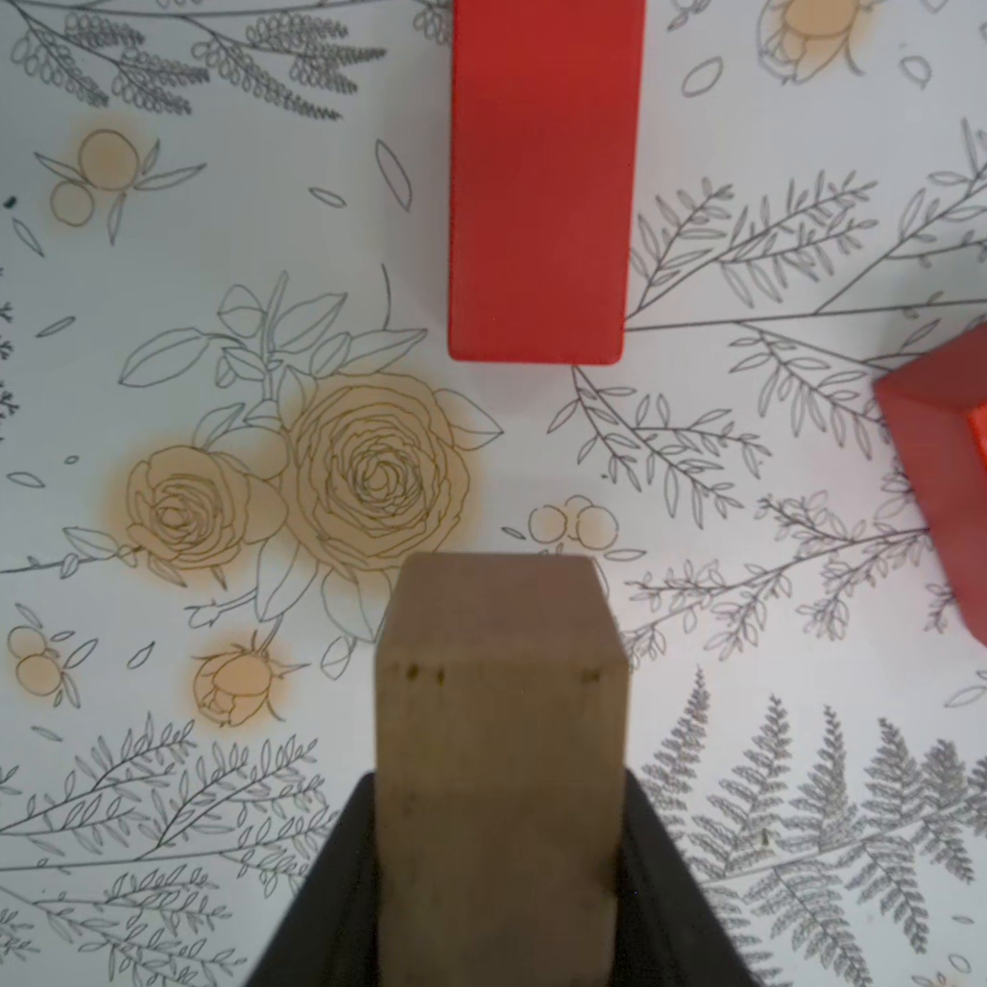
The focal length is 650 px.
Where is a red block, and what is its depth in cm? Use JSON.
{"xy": [541, 149], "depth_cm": 9.8}
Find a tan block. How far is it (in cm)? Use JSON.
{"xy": [501, 657], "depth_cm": 6.9}
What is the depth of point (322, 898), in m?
0.070
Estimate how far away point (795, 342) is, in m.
0.131
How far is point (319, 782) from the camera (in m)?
0.152
